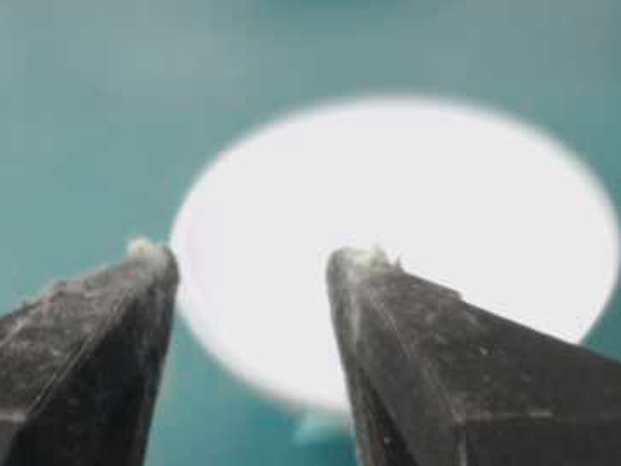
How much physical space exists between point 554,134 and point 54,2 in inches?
12.19

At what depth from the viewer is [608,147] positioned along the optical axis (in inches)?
21.20

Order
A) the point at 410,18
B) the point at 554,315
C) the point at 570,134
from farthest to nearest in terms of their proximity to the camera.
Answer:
the point at 410,18
the point at 570,134
the point at 554,315

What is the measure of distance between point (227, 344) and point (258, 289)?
0.212 feet

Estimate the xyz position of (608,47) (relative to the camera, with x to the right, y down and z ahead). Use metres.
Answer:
(0.159, -0.099, 0.603)

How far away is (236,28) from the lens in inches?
24.93

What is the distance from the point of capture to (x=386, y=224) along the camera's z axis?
471mm

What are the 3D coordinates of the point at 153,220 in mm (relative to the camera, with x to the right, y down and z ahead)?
(-72, -6, 513)

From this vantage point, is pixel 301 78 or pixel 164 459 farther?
pixel 301 78

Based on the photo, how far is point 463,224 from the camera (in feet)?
1.498

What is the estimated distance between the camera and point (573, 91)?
0.573 meters

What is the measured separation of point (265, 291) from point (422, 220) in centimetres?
7.4

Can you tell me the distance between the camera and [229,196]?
1.411 ft

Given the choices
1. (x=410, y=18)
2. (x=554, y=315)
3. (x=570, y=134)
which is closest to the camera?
(x=554, y=315)

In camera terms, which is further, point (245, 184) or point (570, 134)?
point (570, 134)

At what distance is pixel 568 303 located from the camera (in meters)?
0.402

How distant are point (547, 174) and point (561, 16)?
232mm

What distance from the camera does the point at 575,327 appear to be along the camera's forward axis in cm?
38.2

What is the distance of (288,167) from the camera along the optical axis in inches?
17.52

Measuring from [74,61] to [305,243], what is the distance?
0.229m

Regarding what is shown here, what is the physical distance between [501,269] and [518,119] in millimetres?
139

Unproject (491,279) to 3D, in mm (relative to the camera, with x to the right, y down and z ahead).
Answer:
(71, 18, 446)
